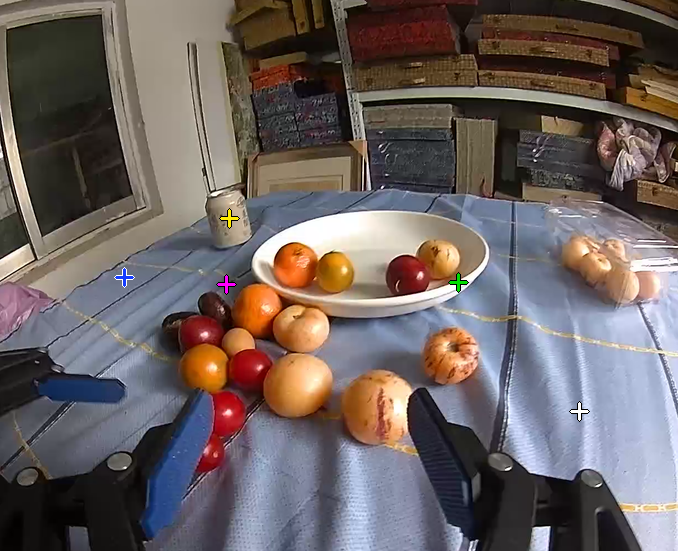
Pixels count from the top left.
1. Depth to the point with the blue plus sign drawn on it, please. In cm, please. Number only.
48.8
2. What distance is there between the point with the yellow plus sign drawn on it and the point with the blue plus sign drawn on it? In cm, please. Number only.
20.8
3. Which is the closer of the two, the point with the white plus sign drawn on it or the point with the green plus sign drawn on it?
point with the white plus sign drawn on it
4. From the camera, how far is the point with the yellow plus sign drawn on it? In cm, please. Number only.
50.4
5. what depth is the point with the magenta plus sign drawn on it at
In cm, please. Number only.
40.4
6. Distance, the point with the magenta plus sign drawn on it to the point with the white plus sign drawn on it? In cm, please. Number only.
38.9
